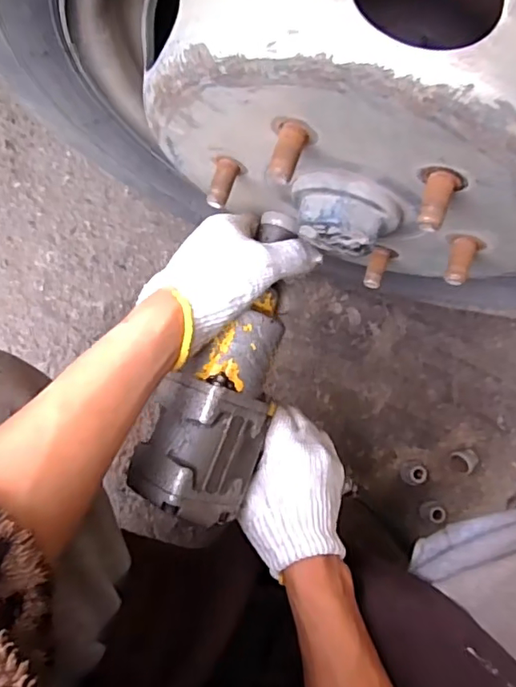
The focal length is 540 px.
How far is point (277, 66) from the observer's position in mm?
232

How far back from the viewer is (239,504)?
41.2 centimetres

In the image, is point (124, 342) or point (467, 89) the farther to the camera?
point (124, 342)

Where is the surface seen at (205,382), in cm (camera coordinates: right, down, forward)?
(-3.6, 2.7, 37.1)

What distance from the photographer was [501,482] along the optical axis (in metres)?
0.743

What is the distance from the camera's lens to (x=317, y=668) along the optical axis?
0.370m

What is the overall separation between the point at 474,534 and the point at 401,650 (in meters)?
0.125

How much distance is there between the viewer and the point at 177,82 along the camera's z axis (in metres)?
0.275

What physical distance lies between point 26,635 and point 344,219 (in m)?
0.270

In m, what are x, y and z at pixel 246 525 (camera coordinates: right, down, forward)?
(-0.009, 0.142, 0.420)

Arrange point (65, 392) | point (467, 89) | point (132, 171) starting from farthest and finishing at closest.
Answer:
point (132, 171), point (65, 392), point (467, 89)

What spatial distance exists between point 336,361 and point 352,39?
20.58 inches

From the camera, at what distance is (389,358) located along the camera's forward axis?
2.370ft

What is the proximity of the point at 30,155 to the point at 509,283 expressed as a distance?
56.4cm

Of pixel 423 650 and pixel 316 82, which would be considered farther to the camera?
pixel 423 650

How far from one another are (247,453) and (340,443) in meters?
0.310

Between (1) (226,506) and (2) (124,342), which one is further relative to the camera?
(1) (226,506)

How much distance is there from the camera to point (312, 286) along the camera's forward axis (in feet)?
2.316

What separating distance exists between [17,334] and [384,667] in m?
0.516

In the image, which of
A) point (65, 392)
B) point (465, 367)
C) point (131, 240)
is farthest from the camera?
point (465, 367)

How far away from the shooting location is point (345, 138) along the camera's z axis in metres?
0.271

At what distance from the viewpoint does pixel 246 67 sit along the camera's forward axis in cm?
24.0

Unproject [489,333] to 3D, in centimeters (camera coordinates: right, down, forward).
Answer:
(32.4, -1.4, 75.5)
